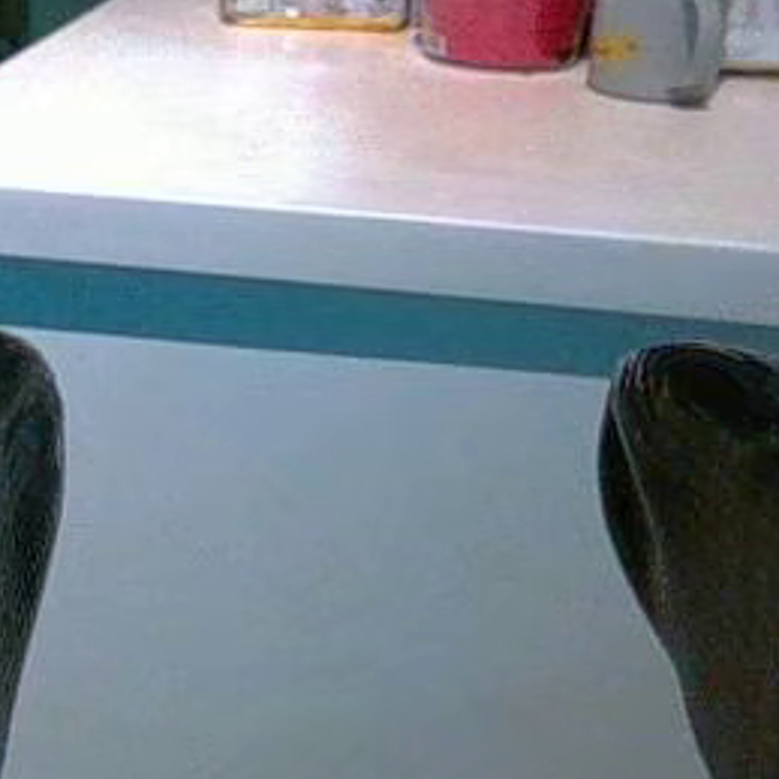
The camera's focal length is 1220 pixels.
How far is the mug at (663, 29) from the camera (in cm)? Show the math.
Real size ≈ 7.3 cm
Edges: (597, 21), (722, 36)
Apparent size = √((722 - 597)² + (36 - 21)²) = 126 px
Depth = focal length × real size / apparent size = 1220 × 7.3 / 126 = 70.7 cm
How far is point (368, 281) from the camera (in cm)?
53.1
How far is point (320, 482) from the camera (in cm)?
59.1
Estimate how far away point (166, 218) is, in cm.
53.7
